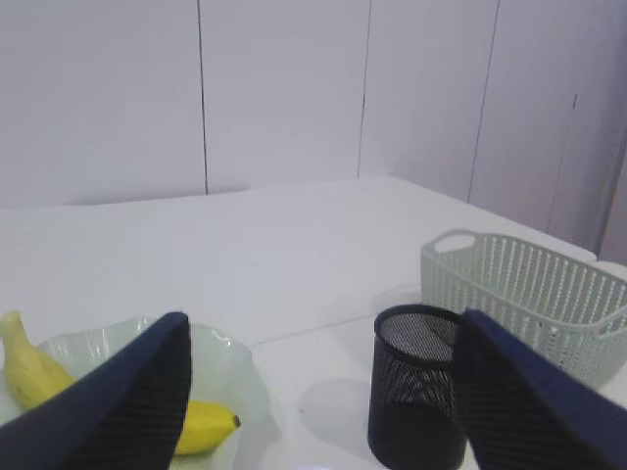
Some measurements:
<question>quick check: the banana at (210,423) left or right of the tool tip</question>
<answer>left</answer>
<question>Vertically, in the gripper's view, how far is the banana at (210,423) from the jaws' center line, in centimeters?</question>
<answer>20.0 cm down</answer>
